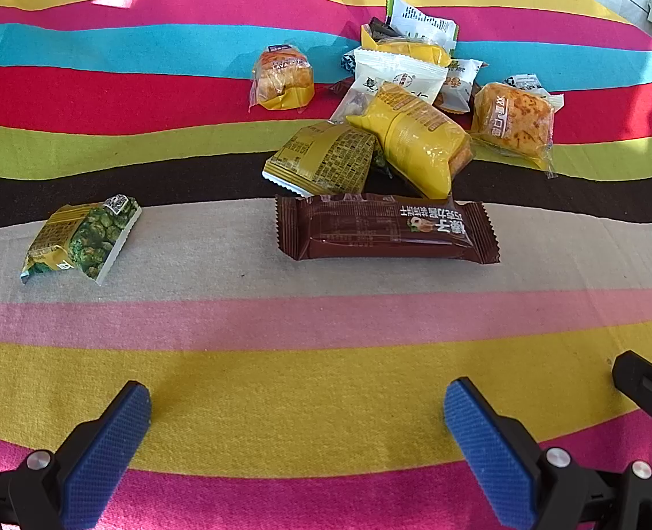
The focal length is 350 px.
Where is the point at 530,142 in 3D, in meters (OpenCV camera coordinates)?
(0.138, -0.083, 0.199)

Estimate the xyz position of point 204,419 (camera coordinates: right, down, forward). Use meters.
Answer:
(-0.039, 0.050, 0.102)

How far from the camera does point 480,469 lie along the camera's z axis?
0.078 m

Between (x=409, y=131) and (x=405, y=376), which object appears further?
(x=409, y=131)

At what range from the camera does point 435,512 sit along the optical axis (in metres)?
0.086

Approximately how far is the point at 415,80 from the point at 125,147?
19.9 centimetres

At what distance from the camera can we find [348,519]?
0.278 ft

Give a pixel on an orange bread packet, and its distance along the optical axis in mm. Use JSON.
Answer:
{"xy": [513, 123], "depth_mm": 197}

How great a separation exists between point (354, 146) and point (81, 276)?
0.143 m

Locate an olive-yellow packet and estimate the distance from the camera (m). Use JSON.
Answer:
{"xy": [322, 158], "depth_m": 0.163}

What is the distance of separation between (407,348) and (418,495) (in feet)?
0.173

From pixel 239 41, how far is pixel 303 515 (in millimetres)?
329

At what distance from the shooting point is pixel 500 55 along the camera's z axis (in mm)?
274

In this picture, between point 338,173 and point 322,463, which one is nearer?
point 322,463

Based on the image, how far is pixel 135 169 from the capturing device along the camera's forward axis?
188mm

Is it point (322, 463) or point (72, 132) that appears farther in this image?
point (72, 132)

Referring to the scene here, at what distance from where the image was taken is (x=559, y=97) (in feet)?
0.710

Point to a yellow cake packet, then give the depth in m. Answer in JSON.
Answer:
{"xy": [415, 138], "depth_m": 0.154}

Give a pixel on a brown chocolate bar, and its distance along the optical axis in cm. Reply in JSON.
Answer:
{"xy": [385, 226], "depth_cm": 14.2}

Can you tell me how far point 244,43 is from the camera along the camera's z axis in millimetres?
261

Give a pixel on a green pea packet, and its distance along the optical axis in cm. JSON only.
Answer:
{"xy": [82, 241], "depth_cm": 12.3}

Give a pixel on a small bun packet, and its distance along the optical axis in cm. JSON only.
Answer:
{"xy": [283, 79], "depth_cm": 21.6}

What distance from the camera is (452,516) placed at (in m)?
0.085
